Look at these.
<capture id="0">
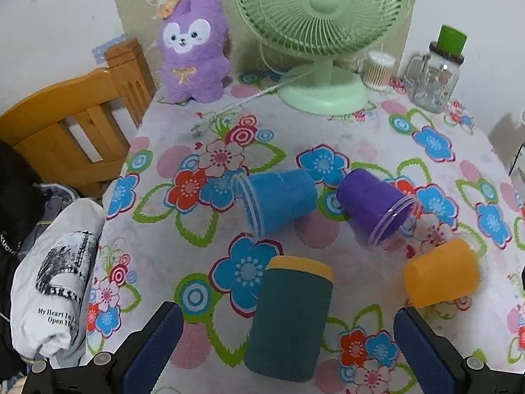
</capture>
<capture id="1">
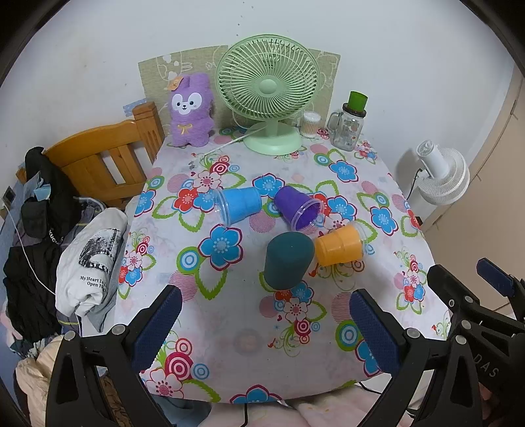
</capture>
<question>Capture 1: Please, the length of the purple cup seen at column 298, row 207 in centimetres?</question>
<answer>9.5 cm</answer>
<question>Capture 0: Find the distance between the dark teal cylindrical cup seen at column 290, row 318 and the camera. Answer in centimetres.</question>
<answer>21.0 cm</answer>
